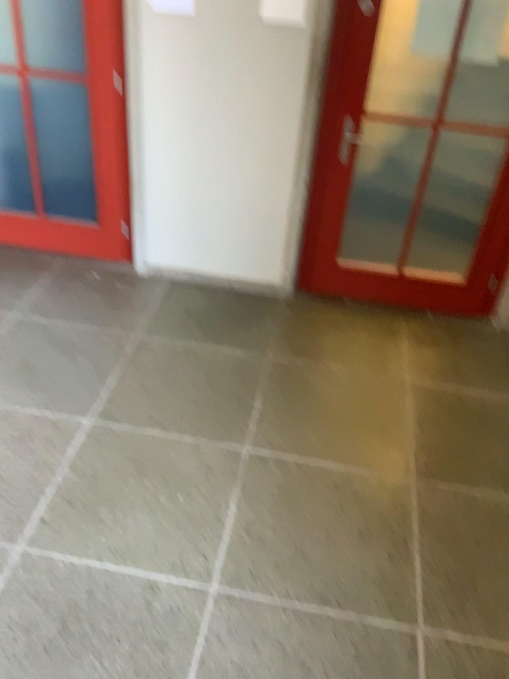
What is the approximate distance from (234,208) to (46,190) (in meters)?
1.17

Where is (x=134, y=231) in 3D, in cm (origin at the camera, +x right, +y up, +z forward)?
(-74, 66, 381)

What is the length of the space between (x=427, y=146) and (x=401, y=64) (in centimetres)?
44

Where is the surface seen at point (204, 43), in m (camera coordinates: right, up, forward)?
(-0.25, 1.48, 3.09)

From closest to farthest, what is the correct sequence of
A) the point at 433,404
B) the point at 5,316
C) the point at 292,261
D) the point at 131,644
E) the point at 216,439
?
the point at 131,644
the point at 216,439
the point at 433,404
the point at 5,316
the point at 292,261

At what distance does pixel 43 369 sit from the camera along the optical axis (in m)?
3.09

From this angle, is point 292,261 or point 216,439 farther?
point 292,261

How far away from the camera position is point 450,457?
112 inches

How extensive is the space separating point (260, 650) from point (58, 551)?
0.81 metres

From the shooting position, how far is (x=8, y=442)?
2692 mm

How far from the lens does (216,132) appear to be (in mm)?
3341

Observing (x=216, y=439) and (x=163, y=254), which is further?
(x=163, y=254)

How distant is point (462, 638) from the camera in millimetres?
2171

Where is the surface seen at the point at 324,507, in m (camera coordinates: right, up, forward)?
(0.29, -0.68, 2.56)

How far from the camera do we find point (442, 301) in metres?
3.78

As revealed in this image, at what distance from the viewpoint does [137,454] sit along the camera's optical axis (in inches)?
106

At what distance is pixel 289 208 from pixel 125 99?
42.6 inches

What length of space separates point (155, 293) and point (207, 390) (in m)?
0.92

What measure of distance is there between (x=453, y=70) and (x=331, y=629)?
2.56m

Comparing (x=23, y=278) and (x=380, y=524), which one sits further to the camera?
(x=23, y=278)

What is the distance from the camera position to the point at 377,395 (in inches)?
123

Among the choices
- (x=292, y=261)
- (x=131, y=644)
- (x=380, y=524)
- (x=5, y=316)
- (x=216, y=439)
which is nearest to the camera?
(x=131, y=644)

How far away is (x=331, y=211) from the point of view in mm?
3550
